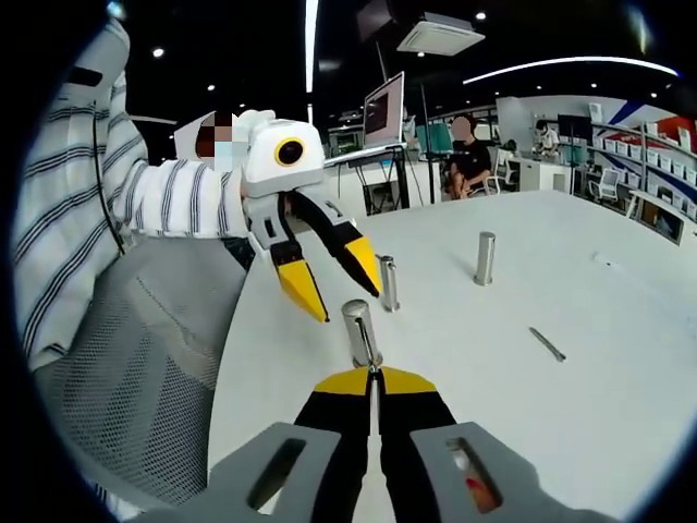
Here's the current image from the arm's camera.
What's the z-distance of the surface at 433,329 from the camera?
21.4 cm
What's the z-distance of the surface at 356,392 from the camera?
8.1 cm
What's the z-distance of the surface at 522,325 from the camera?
18.9 cm
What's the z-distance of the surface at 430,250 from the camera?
37.1 cm
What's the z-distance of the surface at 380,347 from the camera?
20.6 cm
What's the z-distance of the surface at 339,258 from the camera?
19.0 cm
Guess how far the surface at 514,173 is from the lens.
272.1 cm
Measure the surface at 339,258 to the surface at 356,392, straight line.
12.4 cm
